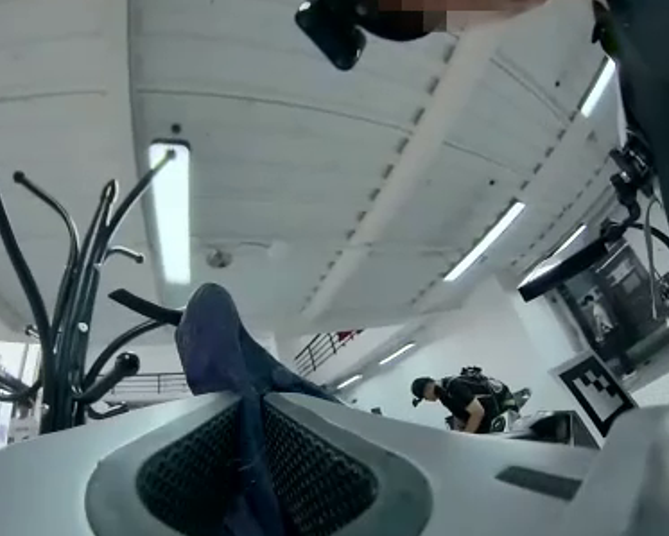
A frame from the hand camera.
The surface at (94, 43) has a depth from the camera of 71.3 cm.
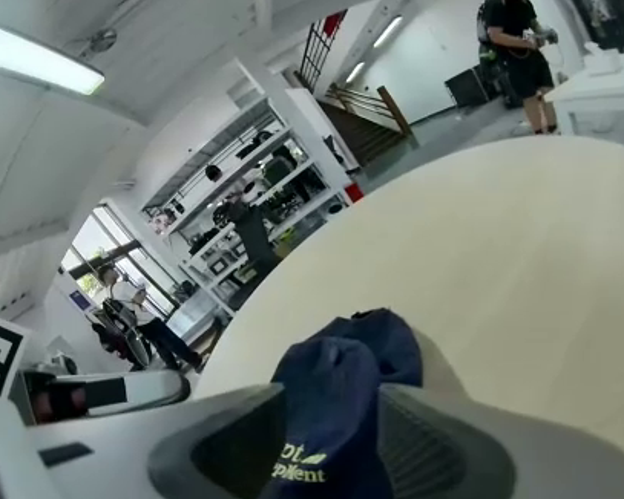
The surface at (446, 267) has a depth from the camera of 27.6 cm.
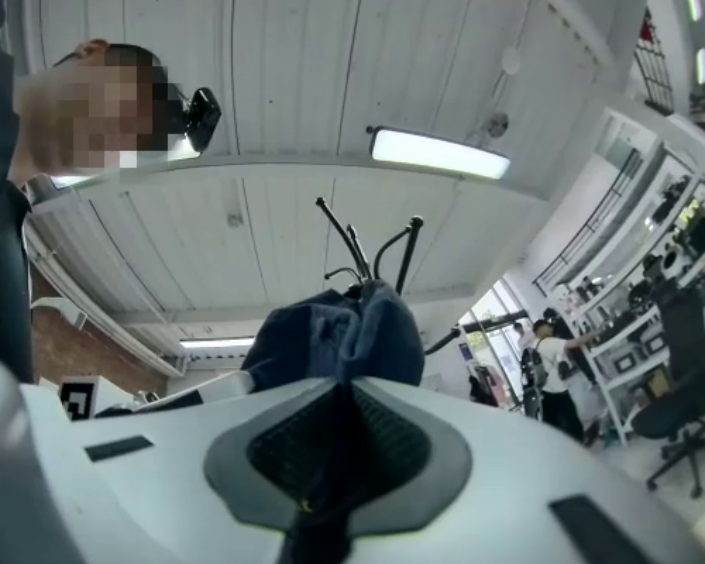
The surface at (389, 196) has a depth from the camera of 184.6 cm.
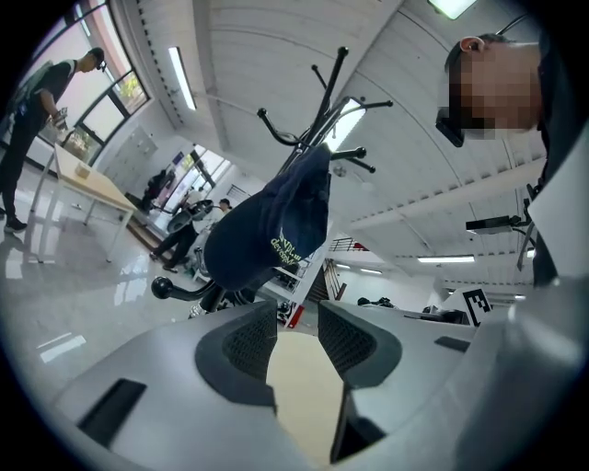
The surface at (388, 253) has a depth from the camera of 387.3 cm.
